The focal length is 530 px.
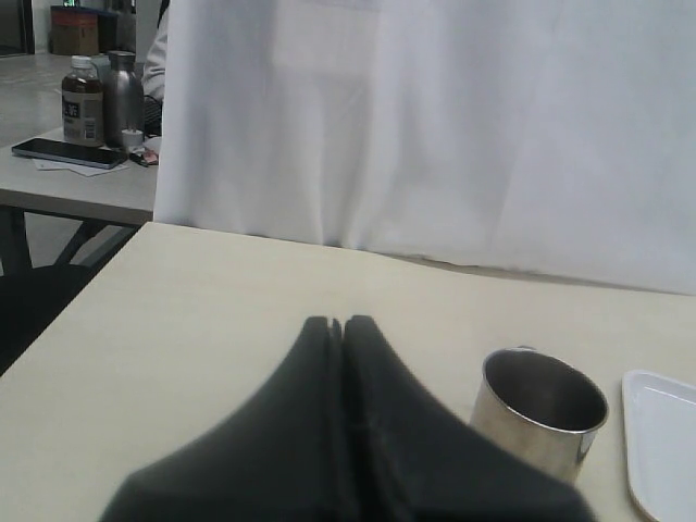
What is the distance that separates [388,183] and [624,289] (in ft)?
1.141

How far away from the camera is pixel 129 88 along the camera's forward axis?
0.852 m

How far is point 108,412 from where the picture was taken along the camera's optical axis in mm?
382

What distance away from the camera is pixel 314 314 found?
1.770ft

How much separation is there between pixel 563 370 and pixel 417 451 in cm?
36.5

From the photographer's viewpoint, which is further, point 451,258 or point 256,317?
point 451,258

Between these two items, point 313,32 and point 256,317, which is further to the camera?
point 313,32

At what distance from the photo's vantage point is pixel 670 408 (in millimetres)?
487

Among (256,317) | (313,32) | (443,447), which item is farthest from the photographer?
(313,32)

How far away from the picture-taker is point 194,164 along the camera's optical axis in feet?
2.069

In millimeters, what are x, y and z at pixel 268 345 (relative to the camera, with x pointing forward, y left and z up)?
(483, 70, -98)

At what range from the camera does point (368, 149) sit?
0.620 metres

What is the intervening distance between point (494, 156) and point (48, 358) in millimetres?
498

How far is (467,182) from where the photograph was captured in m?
0.646

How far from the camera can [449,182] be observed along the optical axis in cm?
64.5

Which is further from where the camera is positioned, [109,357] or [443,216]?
[443,216]

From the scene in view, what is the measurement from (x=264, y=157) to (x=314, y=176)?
6.3 cm

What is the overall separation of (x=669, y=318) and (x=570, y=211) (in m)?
0.171

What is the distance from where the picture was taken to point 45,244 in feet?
2.662

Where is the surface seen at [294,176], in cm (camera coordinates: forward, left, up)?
(63.8, 6.2, 7.2)

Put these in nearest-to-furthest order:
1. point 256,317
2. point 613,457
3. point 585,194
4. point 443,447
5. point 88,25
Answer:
point 443,447
point 613,457
point 256,317
point 585,194
point 88,25

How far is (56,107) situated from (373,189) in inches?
84.73

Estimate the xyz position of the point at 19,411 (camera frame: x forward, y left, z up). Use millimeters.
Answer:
(371, 224, -120)
